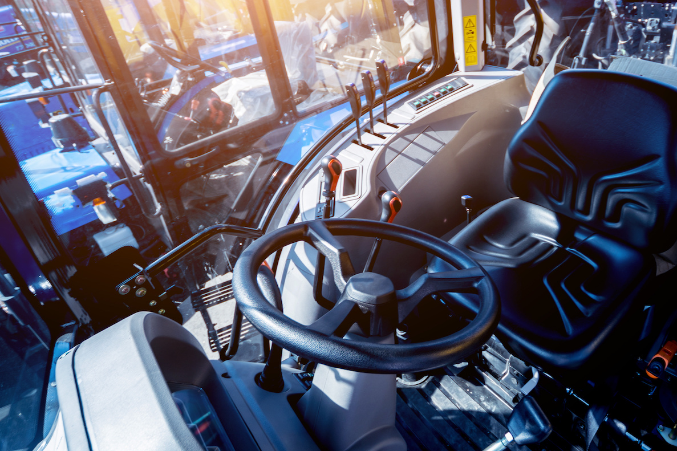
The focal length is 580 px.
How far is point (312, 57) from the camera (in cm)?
204.4
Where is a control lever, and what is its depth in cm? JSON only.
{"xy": [517, 434], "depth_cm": 97.3}
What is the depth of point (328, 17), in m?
2.035
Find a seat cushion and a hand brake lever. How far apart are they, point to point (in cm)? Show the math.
Seat cushion: at (551, 281), depth ≈ 136.9 cm
Hand brake lever: at (325, 212), depth ≈ 143.7 cm
Gap in the image plane ≈ 57.4 cm
Depth gap = 143.7 − 136.9 = 6.8 cm
Distance = √(gap in the image plane² + depth gap²) = √(57.4² + 6.8²) = 57.8 cm
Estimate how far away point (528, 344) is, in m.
1.224
